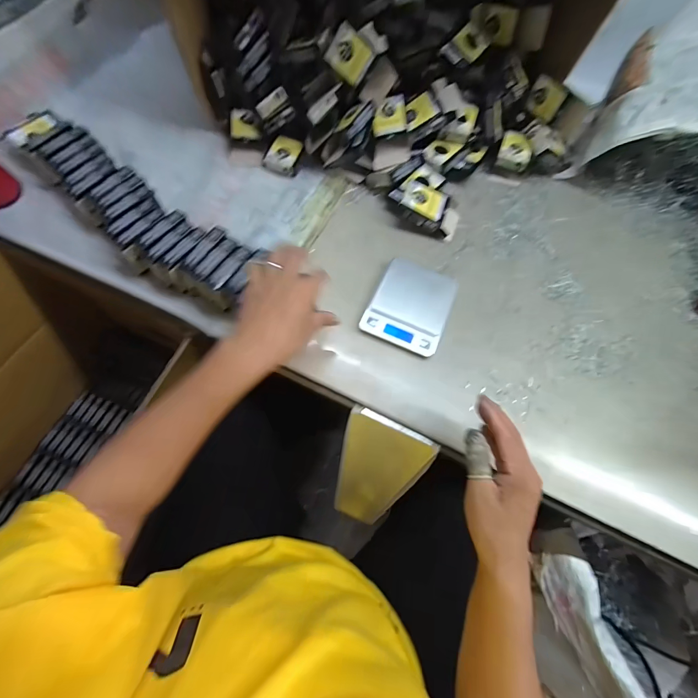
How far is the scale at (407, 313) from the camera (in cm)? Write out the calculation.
Opposite edges: (426, 269), (394, 345)
Actual size ≈ 11.5 cm
Size in pixels = √((426 - 394)² + (345 - 269)²) = 82 px
Focal length ≈ 330 px
Depth = focal length × actual size / size in pixels = 330 × 11.5 / 82 = 46.3 cm
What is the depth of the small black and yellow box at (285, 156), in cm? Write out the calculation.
Opposite edges: (288, 137), (276, 173)
Actual size ≈ 6.3 cm
Size in pixels = √((288 - 276)² + (173 - 137)²) = 38 px
Depth = focal length × actual size / size in pixels = 330 × 6.3 / 38 = 54.7 cm
